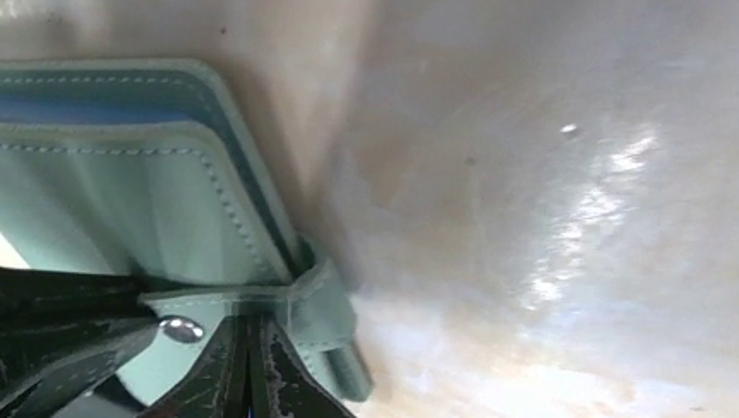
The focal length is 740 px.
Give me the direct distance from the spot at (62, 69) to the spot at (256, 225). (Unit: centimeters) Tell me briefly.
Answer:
My estimate is 4.3 centimetres.
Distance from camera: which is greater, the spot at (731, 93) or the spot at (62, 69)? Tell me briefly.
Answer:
It would be the spot at (62, 69).
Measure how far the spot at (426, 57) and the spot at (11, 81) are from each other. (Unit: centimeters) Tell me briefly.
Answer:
Estimated: 7.4 centimetres.
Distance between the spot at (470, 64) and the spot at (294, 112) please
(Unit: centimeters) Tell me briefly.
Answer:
About 3.1 centimetres, straight-line.
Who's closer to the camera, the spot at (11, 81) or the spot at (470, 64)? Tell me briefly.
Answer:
It looks like the spot at (470, 64) is nearer.
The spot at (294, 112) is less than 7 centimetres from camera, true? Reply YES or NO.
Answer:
NO
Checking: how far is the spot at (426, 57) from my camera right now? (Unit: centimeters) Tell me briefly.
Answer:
10.4 centimetres.
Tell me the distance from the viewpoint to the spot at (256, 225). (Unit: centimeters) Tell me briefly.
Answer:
The camera is 13.0 centimetres from the spot at (256, 225).
